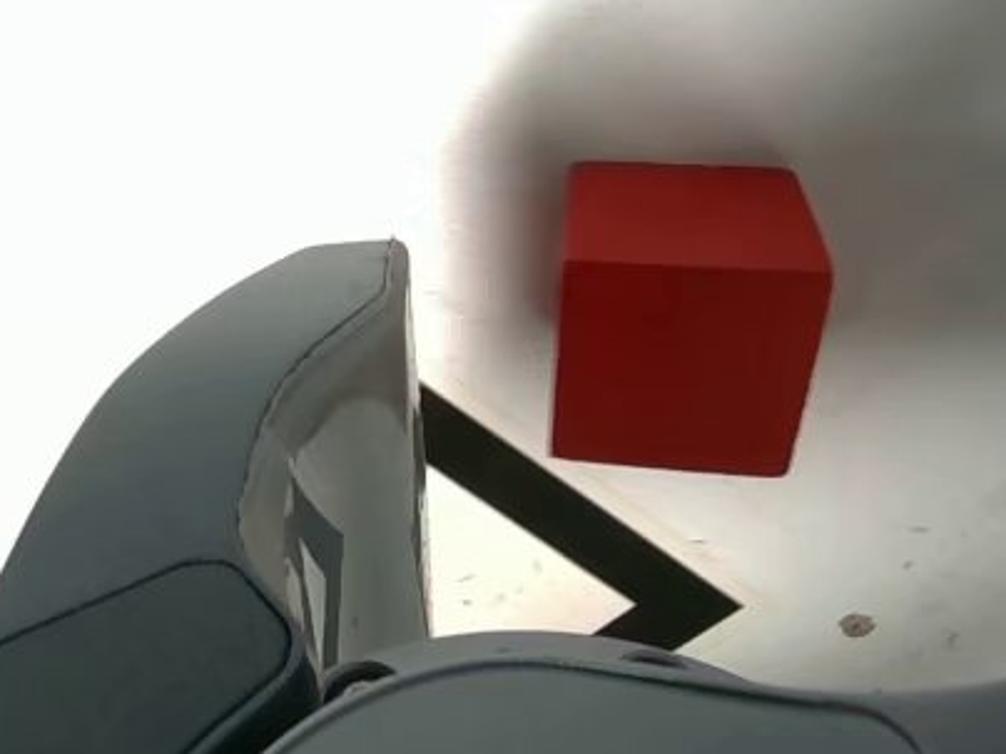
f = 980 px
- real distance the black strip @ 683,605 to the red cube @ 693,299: 4.7 in.
